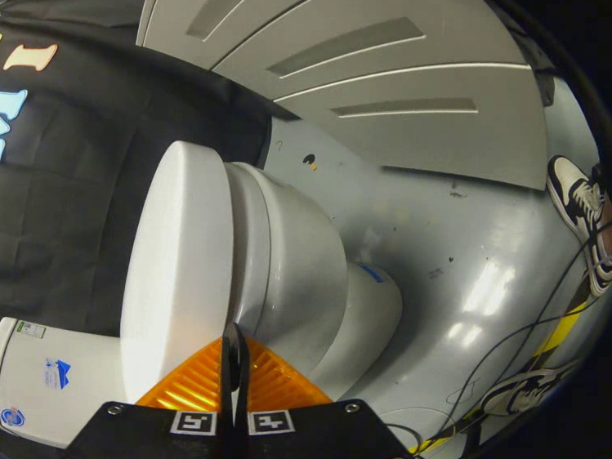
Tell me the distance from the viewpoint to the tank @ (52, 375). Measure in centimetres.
About 20.0 centimetres from the camera.
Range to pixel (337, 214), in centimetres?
About 59.5 centimetres.
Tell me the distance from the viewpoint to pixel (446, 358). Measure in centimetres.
Close to 34.7 centimetres.
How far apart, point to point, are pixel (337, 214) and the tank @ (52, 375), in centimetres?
65.5 centimetres
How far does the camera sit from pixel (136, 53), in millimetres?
634 millimetres or so.
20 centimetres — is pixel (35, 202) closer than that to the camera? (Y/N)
N
